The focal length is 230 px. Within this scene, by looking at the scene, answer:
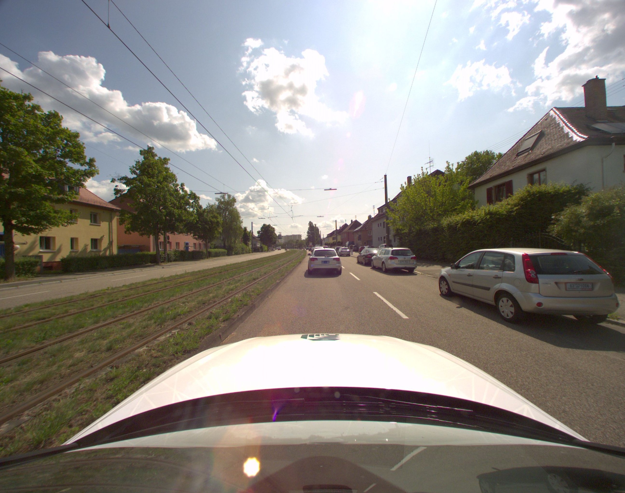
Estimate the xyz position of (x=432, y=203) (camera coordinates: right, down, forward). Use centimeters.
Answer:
(1019, -362, 2058)

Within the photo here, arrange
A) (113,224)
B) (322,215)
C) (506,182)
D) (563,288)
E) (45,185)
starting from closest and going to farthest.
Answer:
(563,288) → (45,185) → (506,182) → (113,224) → (322,215)

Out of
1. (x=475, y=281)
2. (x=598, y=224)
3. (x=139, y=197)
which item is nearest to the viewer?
(x=475, y=281)

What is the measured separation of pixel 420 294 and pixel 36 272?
25.3 m

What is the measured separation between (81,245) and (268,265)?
20.7m

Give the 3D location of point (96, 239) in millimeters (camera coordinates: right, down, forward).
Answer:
(-24492, -594, 26007)

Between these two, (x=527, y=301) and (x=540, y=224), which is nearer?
(x=527, y=301)

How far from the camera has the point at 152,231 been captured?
86.3ft

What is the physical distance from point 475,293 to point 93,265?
28455mm

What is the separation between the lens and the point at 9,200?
1394cm

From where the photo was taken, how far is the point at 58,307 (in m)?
6.01

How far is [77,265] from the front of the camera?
771 inches

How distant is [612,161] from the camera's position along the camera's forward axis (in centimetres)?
1303

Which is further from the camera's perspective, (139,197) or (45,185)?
(139,197)

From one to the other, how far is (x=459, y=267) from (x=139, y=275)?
60.9ft

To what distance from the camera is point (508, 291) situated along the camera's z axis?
4.66 metres

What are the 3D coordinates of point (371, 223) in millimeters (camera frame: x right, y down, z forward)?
(12068, -4676, 51455)

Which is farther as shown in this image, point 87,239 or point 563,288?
point 87,239

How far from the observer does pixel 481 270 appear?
5432mm

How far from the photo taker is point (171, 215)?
26.4 metres

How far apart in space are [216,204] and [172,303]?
191ft

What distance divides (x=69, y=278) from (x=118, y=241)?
70.7 ft

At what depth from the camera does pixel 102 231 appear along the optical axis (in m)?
26.3
